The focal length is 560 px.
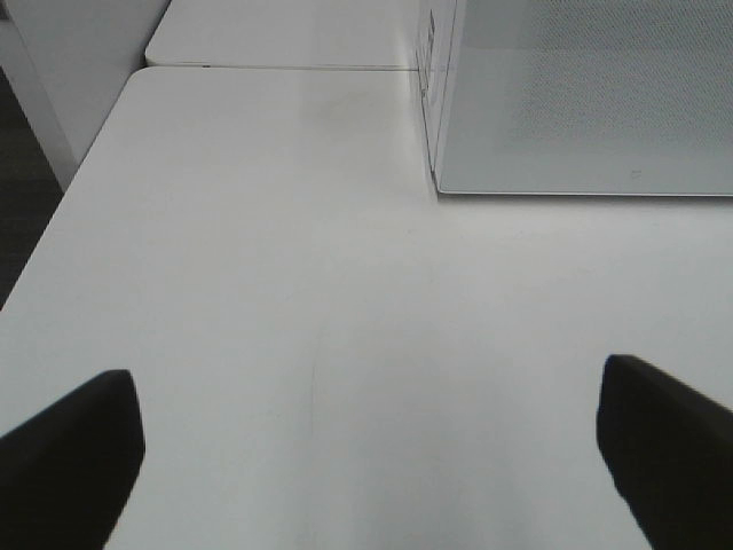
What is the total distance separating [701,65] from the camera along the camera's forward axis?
0.439 metres

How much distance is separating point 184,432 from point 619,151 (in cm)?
41.9

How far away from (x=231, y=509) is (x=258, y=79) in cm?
50.4

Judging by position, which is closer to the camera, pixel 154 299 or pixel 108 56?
pixel 154 299

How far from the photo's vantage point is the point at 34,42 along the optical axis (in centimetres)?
50.4

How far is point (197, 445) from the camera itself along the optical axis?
0.378 meters

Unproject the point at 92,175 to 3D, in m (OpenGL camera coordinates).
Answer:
(-0.270, 0.074, -0.565)

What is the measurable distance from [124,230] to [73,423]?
17.85 inches

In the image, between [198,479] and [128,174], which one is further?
[128,174]

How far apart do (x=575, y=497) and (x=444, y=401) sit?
0.099m

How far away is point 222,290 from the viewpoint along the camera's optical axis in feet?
1.535

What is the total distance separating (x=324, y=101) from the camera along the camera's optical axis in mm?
663

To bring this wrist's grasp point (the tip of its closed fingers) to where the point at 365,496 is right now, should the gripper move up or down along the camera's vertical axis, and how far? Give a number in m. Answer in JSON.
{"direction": "down", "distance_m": 0.123}

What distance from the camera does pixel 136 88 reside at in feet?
2.209

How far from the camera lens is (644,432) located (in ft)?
0.339

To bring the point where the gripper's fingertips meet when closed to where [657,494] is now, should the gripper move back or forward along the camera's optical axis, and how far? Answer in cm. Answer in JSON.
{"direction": "back", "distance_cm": 2.0}

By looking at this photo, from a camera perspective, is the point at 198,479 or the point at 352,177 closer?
the point at 198,479

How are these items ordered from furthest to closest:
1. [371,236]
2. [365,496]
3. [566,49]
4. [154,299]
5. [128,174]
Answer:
[128,174]
[371,236]
[154,299]
[566,49]
[365,496]

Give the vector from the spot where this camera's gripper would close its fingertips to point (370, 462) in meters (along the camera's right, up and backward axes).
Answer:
(0.004, -0.107, -0.250)

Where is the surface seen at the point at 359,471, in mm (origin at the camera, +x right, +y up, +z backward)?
(-3, -143, -367)

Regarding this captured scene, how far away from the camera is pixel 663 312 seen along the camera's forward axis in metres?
0.458

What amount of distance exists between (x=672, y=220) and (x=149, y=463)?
0.485 metres

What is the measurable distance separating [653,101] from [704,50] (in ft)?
0.161

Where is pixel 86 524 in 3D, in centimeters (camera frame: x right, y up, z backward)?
(-4.8, -4.8, -9.9)

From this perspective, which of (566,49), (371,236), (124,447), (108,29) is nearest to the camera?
(124,447)

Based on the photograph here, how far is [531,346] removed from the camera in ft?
1.428

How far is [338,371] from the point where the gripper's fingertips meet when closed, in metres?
0.303
